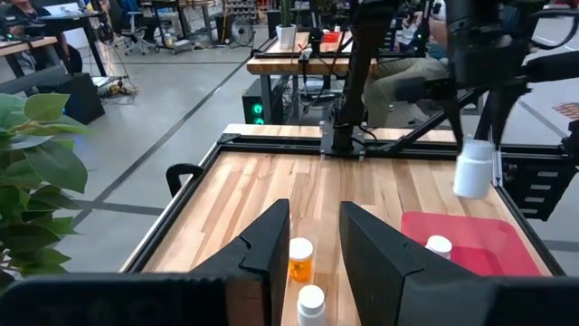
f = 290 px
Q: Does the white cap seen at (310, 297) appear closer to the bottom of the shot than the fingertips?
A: Yes
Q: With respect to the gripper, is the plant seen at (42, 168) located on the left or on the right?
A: Left
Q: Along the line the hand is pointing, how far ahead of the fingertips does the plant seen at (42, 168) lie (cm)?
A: 5.9 cm
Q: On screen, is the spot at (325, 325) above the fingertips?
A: No
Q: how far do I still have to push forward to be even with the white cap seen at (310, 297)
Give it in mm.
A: 225 mm
